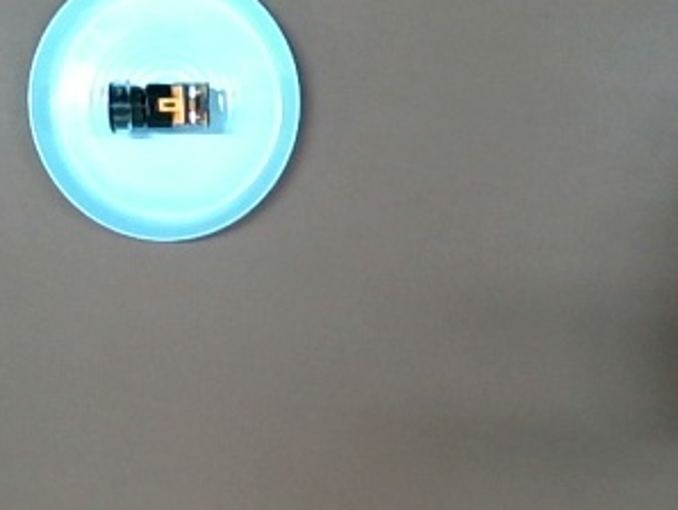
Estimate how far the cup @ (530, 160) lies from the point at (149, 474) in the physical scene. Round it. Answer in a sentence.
I can't see the cup here.
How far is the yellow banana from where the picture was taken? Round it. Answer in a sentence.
I can't see the yellow banana here.
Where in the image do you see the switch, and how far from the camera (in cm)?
(169, 108), 57 centimetres
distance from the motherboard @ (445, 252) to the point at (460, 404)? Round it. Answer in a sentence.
This photo doesn't show any motherboard.
